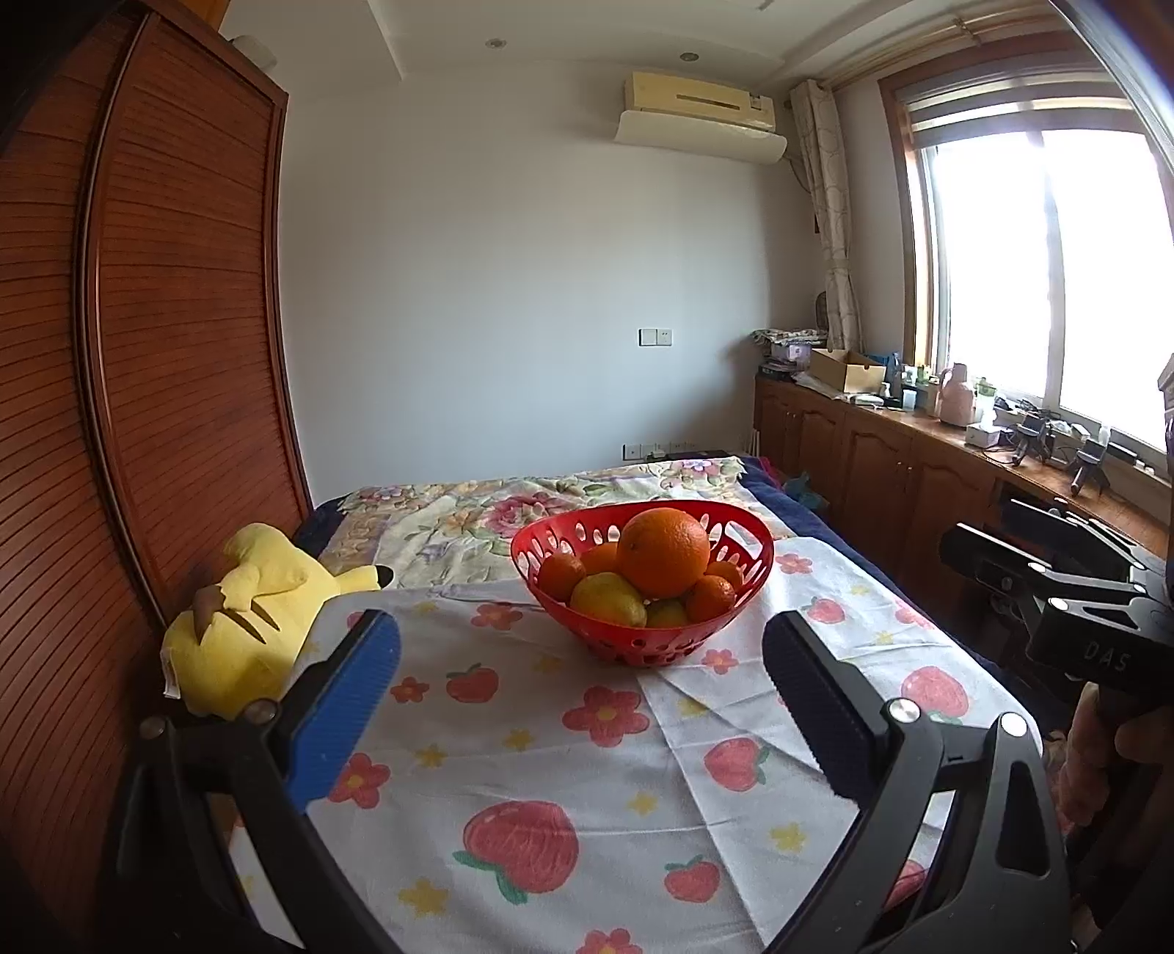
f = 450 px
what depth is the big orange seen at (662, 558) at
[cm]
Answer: I'd estimate 35.4 centimeters.
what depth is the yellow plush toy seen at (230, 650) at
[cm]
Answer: I'd estimate 43.4 centimeters.
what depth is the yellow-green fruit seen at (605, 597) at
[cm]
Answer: I'd estimate 35.2 centimeters.
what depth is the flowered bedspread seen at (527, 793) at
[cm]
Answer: I'd estimate 26.2 centimeters.
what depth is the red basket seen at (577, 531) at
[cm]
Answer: I'd estimate 49.5 centimeters.
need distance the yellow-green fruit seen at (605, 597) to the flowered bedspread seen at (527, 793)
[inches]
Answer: About 6.5 inches.
